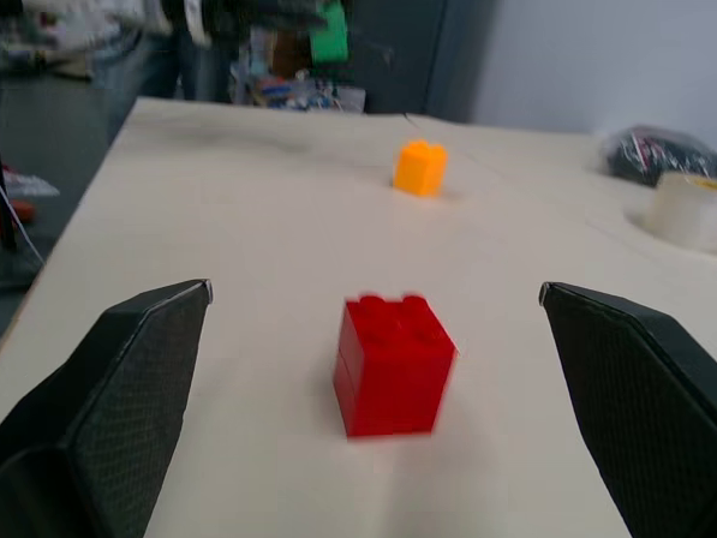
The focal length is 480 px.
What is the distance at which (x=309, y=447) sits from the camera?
155 mm

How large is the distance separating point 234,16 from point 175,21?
2.03 inches

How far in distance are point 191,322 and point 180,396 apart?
0.014 m

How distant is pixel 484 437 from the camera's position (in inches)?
6.63

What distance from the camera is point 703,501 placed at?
2.32 inches

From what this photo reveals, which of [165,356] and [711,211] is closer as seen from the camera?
[165,356]

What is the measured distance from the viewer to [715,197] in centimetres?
38.6

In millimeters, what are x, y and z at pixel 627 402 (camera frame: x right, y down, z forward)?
(41, 21, 73)

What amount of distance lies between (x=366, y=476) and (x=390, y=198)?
277 millimetres

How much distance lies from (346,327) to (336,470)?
46mm

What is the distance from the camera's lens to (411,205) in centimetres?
38.6

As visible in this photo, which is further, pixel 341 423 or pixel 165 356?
pixel 341 423

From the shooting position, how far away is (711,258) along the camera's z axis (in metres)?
0.384

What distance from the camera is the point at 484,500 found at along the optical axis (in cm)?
14.4

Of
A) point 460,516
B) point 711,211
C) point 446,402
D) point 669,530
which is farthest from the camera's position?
point 711,211

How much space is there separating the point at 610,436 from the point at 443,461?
8.8cm

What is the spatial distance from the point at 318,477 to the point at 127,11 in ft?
1.328

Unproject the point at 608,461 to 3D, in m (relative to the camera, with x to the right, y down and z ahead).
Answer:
(0.041, 0.031, 0.078)

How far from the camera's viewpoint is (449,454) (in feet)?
0.524

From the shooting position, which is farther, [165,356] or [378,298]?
[378,298]

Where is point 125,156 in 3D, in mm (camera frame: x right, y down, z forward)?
(-195, -94, 390)

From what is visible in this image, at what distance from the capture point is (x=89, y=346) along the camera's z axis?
0.215 ft

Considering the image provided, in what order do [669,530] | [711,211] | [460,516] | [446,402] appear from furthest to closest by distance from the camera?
[711,211], [446,402], [460,516], [669,530]
